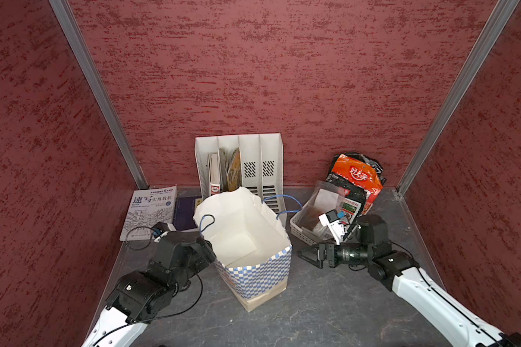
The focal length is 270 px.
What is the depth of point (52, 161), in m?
0.726
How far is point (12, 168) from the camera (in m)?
0.609
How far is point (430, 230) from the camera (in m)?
1.069
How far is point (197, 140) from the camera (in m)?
1.030
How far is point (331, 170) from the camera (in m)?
1.063
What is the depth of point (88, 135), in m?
0.876
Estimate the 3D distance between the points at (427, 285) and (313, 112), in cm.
69.4
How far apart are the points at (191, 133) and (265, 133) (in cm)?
29.1
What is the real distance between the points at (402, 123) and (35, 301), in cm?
127.9
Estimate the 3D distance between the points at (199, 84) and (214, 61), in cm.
9.7
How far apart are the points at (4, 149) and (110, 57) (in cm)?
44.0
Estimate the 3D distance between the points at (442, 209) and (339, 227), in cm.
55.5
